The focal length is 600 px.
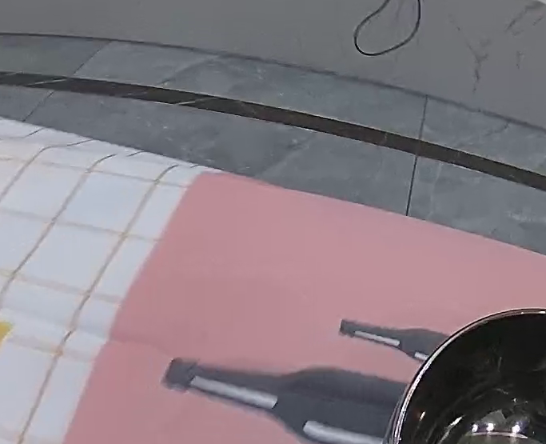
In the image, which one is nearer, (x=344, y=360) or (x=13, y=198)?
(x=344, y=360)

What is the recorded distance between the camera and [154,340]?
0.933ft

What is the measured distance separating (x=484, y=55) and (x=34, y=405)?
3.793 ft

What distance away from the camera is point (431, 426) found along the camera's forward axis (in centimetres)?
17.2

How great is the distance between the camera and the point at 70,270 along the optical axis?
31.6 cm

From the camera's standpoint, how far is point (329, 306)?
30.6cm

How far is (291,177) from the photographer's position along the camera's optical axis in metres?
1.028

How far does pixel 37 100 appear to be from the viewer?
3.945ft

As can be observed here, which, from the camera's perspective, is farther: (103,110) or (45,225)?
(103,110)

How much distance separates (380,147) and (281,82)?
0.290 meters

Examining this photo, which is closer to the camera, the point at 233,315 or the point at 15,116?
the point at 233,315

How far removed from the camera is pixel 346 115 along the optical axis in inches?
46.81

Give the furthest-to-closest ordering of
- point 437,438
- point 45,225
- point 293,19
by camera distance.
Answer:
point 293,19, point 45,225, point 437,438

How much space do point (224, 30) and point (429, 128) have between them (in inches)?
19.91

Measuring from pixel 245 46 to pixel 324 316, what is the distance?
111.0cm

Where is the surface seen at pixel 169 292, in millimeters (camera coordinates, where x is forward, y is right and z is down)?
(308, -54, 35)

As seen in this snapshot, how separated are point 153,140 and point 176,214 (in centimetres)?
77.7

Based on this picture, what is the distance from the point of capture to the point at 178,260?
32.5 cm

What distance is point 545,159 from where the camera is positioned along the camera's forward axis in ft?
3.798

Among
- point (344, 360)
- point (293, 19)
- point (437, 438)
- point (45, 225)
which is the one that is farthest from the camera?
point (293, 19)

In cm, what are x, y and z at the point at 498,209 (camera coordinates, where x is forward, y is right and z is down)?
(101.6, 39.8, -3.2)

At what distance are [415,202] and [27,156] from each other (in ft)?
2.426

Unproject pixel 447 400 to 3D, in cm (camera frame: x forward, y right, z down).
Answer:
(17.5, 5.4, 5.5)
